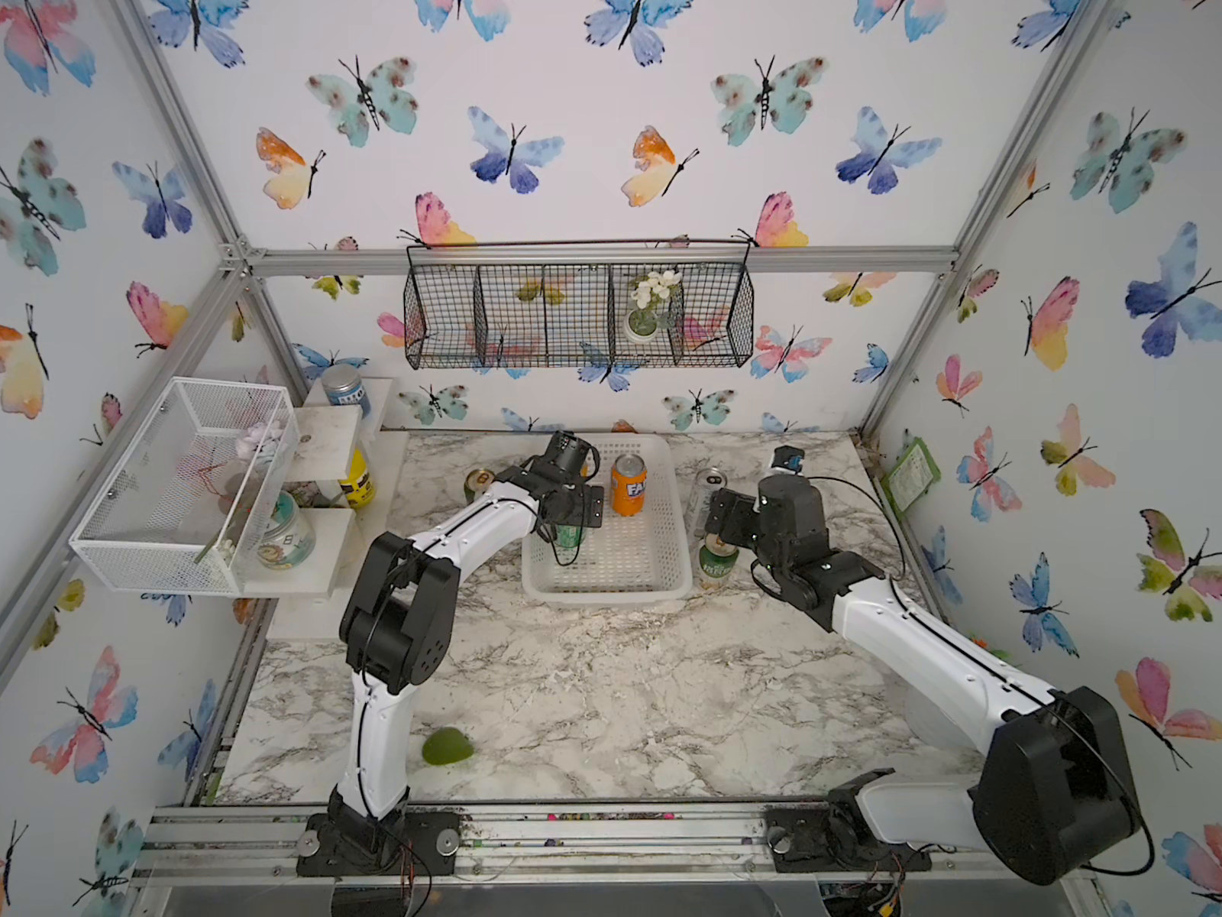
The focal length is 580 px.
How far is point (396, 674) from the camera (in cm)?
54.4
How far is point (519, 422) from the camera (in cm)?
124.6
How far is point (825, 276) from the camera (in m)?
1.009
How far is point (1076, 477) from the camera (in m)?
0.754
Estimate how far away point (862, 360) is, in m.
1.129
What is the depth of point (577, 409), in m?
1.209
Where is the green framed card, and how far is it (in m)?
(916, 470), 1.103 m
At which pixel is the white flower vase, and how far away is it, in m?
(654, 296), 0.909 m
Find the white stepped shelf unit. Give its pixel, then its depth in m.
(371, 432), 1.021 m
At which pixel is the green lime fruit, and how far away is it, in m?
(452, 742), 0.821 m
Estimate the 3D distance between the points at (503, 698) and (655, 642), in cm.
25.8
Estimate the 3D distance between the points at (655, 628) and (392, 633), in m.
0.526
